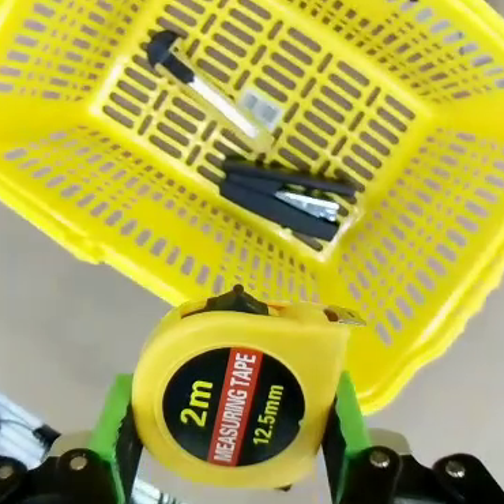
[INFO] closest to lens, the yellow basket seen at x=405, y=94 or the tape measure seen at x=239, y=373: tape measure
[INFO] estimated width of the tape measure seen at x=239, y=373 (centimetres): 5.0
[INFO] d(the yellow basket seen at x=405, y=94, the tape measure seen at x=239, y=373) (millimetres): 387
